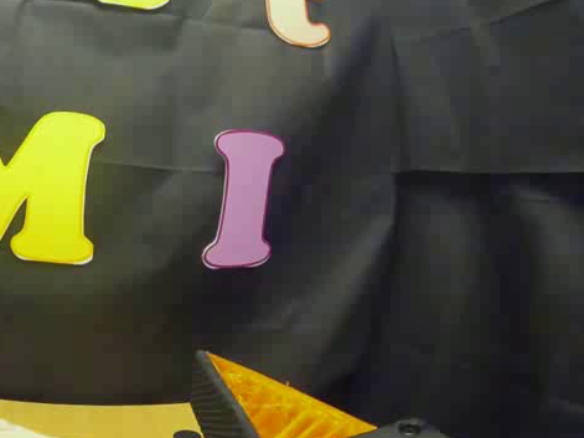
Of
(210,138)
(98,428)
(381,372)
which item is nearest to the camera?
(98,428)

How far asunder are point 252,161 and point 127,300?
1.403ft

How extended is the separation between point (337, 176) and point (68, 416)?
2.852 feet

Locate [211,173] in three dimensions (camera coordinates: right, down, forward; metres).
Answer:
(-0.167, -0.108, 0.812)

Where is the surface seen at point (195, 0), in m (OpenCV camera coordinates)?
(-0.184, -0.622, 0.851)

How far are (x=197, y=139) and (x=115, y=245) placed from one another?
0.993ft

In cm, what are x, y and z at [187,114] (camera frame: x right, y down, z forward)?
(-21.1, -25.1, 79.5)

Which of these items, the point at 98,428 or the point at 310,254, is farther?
the point at 310,254

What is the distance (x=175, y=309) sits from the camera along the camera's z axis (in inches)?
30.95

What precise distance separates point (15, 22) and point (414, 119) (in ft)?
3.440

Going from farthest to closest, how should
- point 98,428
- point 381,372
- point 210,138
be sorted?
point 381,372, point 210,138, point 98,428

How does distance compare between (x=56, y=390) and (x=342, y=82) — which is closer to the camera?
(x=56, y=390)

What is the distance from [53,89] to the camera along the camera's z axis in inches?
25.18

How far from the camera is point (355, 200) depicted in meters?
1.039

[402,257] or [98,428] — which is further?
[402,257]

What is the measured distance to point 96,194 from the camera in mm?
680

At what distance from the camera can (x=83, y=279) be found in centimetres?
66.8

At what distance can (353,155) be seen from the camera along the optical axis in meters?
1.042

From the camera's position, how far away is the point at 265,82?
90.8 centimetres

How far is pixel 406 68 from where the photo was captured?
109.6cm

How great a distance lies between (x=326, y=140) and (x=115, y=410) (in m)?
0.858

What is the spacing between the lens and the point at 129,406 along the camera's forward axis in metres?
0.737

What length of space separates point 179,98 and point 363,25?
702 millimetres
